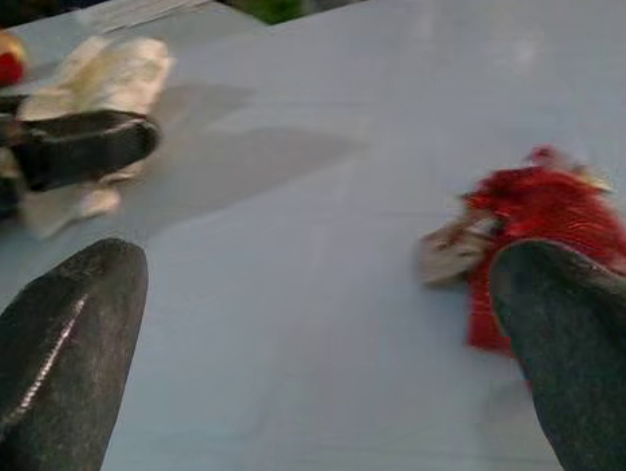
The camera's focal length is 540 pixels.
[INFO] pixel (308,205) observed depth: 0.235 meters
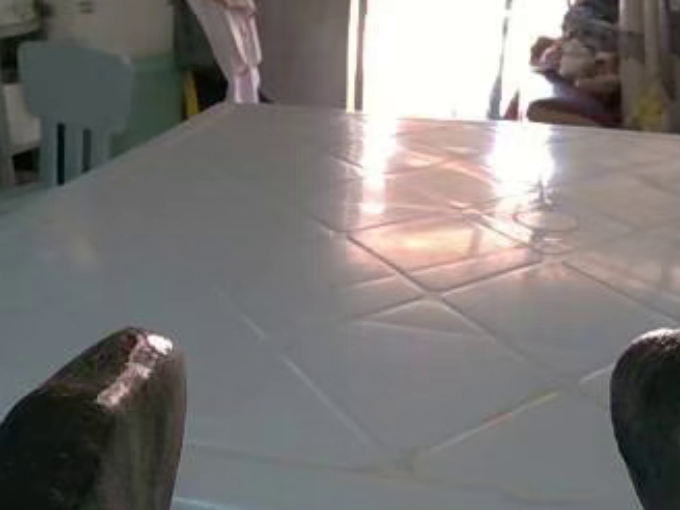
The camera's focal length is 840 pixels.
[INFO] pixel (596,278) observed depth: 0.515 meters
